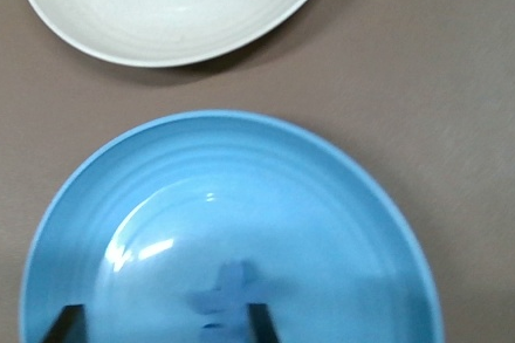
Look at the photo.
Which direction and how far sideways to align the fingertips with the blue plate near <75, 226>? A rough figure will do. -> For the blue plate near <75, 226>: 5 centimetres to the left.
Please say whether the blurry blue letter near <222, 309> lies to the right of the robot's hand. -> yes
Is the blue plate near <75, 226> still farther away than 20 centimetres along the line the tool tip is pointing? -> no
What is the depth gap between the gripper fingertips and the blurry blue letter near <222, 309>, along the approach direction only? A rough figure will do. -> Estimated 6 centimetres.
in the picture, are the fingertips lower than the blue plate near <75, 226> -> Yes.
